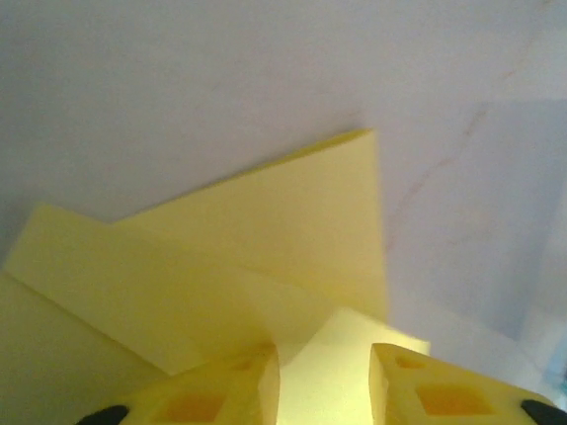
Straight-line range from the fingertips to the yellow paper at <326, 419>: 0.05 metres.
